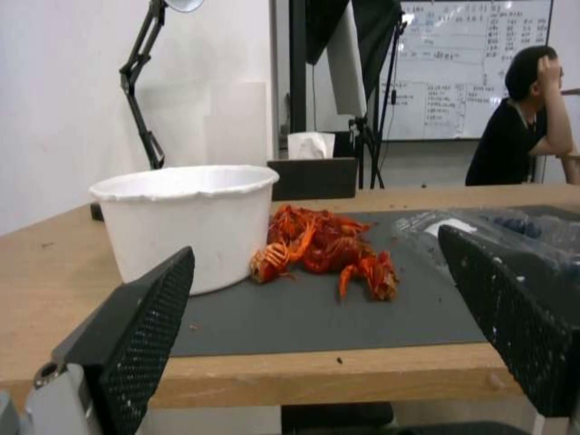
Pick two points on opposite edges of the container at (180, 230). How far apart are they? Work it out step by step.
Actual size: about 17.9 cm
Edge pixels: (108, 234), (267, 226)
Size in pixels = sqrt((267 - 108)^2 + (234 - 226)^2) = 159 px
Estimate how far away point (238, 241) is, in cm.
33.3
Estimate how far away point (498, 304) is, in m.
0.09
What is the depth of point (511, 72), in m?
1.65
